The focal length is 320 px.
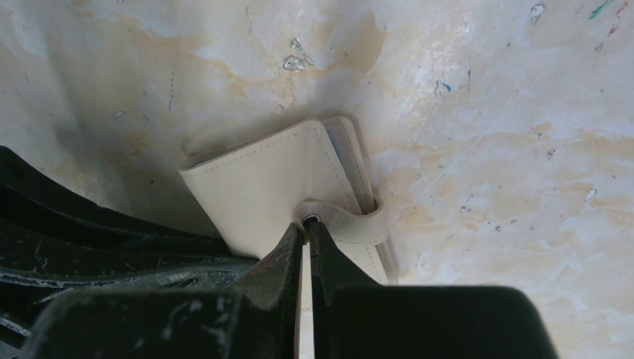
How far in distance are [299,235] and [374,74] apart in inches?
2.67

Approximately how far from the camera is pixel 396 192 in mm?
152

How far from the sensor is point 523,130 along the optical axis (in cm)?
12.8

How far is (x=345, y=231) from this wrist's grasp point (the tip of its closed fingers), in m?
0.021

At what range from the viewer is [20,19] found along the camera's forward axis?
127 millimetres

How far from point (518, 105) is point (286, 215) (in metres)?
0.108

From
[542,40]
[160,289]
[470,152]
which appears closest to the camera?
[160,289]

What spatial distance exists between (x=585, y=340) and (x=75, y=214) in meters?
0.286

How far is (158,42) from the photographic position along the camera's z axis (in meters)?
0.125

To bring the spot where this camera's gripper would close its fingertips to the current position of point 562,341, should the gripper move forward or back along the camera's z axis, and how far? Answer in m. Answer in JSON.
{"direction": "forward", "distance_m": 0.051}

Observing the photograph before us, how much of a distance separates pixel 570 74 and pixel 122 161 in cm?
19.5

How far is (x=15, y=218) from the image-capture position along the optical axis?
0.396 ft

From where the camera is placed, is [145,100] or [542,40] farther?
[145,100]

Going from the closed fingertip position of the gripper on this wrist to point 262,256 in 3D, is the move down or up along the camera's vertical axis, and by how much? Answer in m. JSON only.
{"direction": "down", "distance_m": 0.019}

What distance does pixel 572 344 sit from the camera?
0.200 metres

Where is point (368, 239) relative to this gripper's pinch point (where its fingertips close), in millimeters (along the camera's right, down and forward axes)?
(29, 8, 12)

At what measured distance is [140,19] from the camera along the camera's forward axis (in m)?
0.121

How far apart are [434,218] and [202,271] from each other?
113 mm

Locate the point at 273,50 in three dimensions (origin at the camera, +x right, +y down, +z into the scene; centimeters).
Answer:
(-1.7, -5.0, 12.2)

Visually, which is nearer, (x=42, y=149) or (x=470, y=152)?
(x=470, y=152)

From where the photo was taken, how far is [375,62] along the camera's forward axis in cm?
12.0

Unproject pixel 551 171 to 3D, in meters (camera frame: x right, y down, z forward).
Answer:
(0.100, -0.004, 0.136)

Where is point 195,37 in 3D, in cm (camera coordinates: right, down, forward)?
(-4.6, -5.5, 12.2)

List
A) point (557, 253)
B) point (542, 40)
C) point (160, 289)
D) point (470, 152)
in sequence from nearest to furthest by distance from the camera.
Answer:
1. point (160, 289)
2. point (542, 40)
3. point (470, 152)
4. point (557, 253)

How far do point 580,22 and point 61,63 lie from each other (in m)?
0.197

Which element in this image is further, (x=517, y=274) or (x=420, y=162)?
(x=517, y=274)

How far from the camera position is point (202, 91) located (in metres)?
0.135
